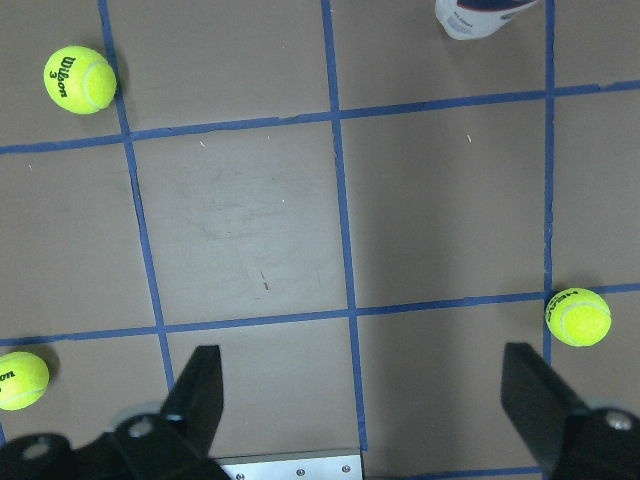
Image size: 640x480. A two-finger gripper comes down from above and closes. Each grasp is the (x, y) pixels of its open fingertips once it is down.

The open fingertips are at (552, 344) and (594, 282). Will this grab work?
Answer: Yes

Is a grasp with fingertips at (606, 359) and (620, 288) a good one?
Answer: No

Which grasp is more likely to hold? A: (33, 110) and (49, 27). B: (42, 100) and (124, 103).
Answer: B

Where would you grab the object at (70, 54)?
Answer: [[72, 121], [94, 40]]

